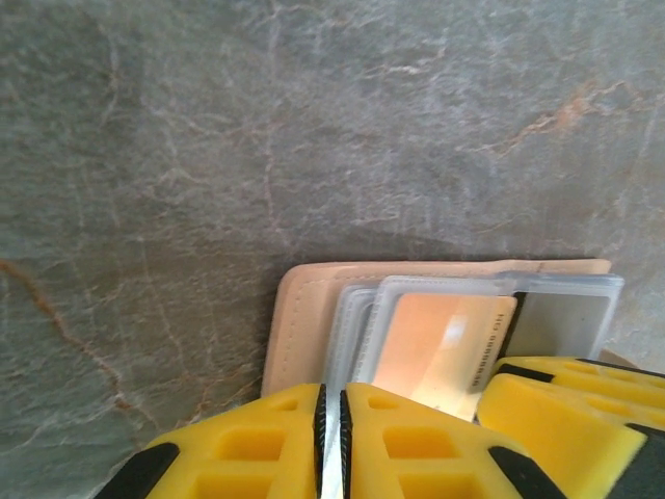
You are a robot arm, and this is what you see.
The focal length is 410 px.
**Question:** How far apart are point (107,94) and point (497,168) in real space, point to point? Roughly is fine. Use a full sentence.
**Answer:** In the real scene, point (107,94) and point (497,168) are separated by 101 millimeters, point to point.

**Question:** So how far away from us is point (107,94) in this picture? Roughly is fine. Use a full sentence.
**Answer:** The z-distance from the camera to point (107,94) is 62 millimeters.

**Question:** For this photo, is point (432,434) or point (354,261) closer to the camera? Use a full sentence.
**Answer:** Of point (354,261) and point (432,434), the one nearer the lens is point (432,434).

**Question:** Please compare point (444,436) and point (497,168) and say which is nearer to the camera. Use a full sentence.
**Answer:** From the camera's viewpoint, the closer of point (444,436) and point (497,168) is point (444,436).

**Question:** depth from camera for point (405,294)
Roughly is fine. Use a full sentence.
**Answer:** The distance from the camera to point (405,294) is 99 millimeters.

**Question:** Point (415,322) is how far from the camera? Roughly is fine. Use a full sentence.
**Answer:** In camera coordinates, point (415,322) has a depth of 104 millimeters.

